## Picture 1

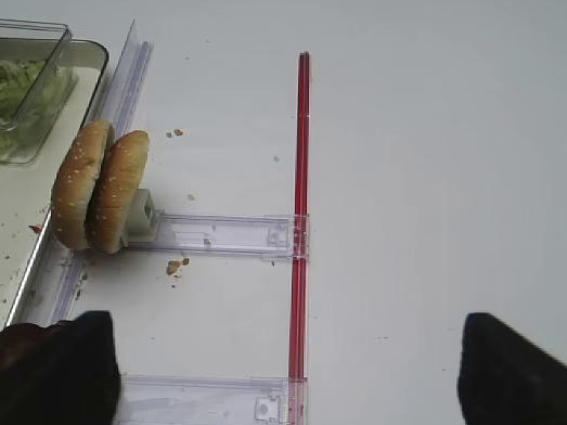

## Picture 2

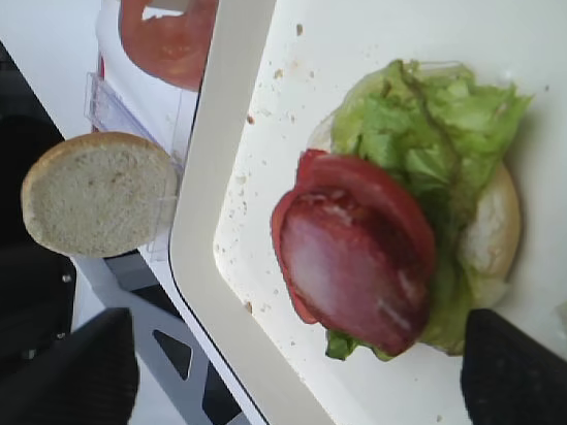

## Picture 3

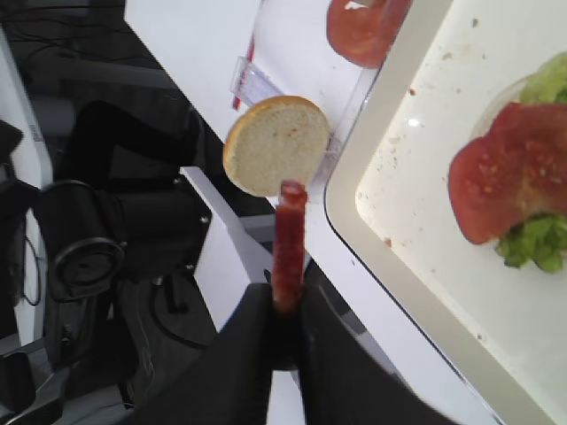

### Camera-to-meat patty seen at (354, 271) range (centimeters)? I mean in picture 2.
13.6 cm

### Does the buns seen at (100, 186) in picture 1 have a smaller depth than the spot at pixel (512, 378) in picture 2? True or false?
False

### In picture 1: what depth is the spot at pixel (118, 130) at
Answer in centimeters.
48.0 cm

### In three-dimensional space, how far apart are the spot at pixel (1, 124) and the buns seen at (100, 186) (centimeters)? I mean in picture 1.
15.2 cm

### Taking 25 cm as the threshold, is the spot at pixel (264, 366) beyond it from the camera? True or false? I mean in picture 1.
True

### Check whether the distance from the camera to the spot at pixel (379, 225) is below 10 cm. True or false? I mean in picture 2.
False

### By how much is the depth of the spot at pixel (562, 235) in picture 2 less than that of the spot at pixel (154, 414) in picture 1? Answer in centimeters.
18.7 cm

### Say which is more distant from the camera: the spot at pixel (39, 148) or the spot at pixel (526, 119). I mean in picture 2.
The spot at pixel (39, 148)

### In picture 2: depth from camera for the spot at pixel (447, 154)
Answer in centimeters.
14.4 cm

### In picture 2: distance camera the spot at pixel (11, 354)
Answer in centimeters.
45.3 cm

